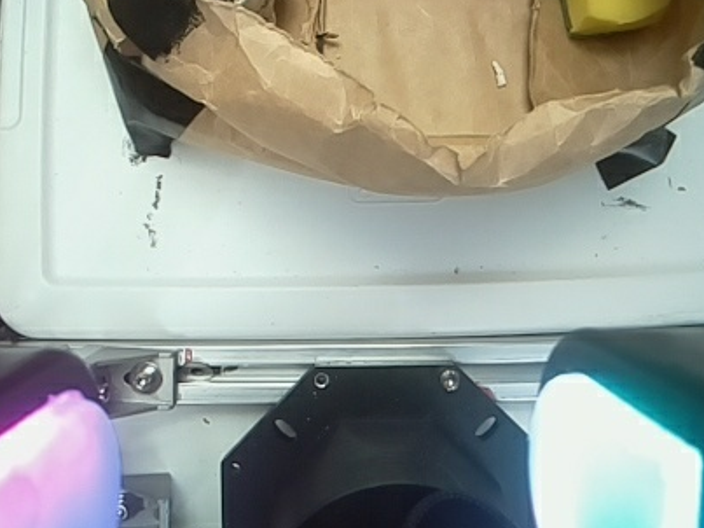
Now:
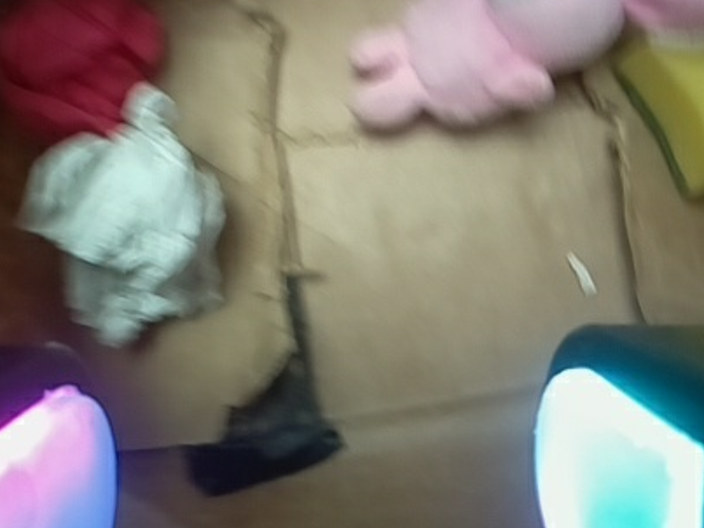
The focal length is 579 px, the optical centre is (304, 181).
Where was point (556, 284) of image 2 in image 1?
[482, 75]
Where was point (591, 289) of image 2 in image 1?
[503, 84]
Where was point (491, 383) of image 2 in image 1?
[431, 127]
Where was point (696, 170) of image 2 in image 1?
[577, 13]
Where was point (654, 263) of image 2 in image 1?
[544, 71]
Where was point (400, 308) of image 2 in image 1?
[382, 72]
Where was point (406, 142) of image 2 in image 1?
out of view
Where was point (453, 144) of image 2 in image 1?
out of view
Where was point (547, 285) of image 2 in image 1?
[476, 75]
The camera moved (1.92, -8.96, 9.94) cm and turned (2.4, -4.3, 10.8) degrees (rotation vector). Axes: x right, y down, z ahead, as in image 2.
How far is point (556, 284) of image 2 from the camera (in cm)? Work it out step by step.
Same point in image 1: (482, 75)
Lens distortion: small
Corrected for the turn = (482, 75) rotated by (-2.4, 4.3, -10.8) degrees = (507, 61)
Disparity in y = 61 − 284 = -223 px
Pixels from centre = 61 − 181 = -120 px
Depth = (focal length × move down − pixels from centre × move ahead) / disparity = (579 × (-8.96) − (-120) × 9.94) / (-223) = (-5187.84 − (-1192.8)) / (-223) = -3995.04 / (-223) = 17.9 cm
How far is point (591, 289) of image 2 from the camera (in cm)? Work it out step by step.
Same point in image 1: (503, 84)
Lens distortion: small
Corrected for the turn = (503, 84) rotated by (-2.4, 4.3, -10.8) degrees = (531, 66)
Disparity in y = 66 − 289 = -223 px
Pixels from centre = 66 − 181 = -115 px
Depth = (focal length × move down − pixels from centre × move ahead) / disparity = (579 × (-8.96) − (-115) × 9.94) / (-223) = (-5187.84 − (-1143.1)) / (-223) = -4044.74 / (-223) = 18.1 cm
